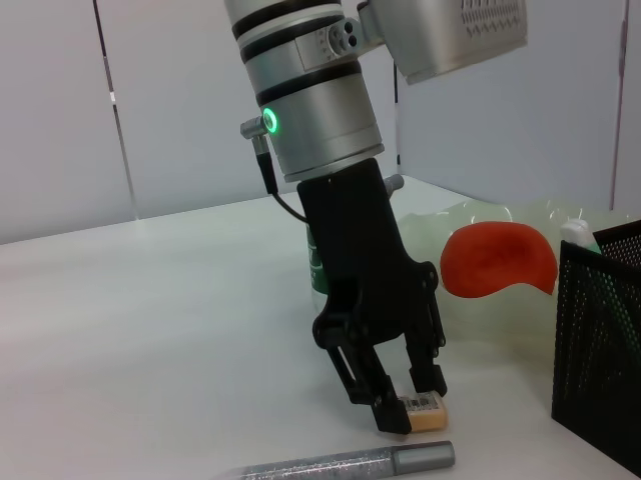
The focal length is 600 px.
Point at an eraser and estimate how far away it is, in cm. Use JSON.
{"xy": [426, 410], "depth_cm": 35.5}
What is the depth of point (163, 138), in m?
0.835
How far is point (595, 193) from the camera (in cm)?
62.4
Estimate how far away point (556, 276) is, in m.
0.468
